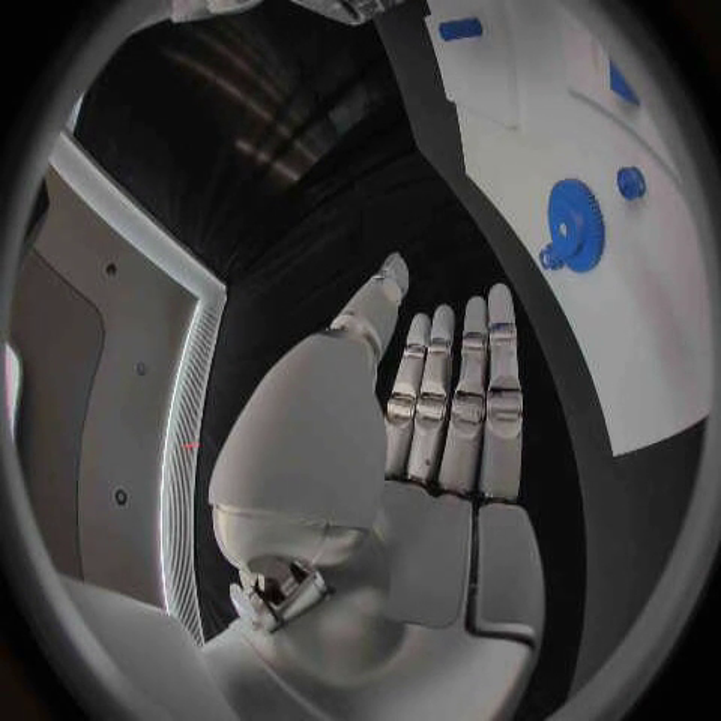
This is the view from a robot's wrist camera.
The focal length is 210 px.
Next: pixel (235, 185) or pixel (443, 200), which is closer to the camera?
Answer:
pixel (443, 200)
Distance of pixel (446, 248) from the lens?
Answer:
29.0 in
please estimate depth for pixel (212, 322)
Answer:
61.0 in
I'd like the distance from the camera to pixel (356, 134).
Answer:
34.2 in
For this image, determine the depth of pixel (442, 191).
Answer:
31.5 in
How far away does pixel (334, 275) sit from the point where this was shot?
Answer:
39.3 in
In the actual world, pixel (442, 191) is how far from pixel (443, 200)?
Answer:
2.1 in
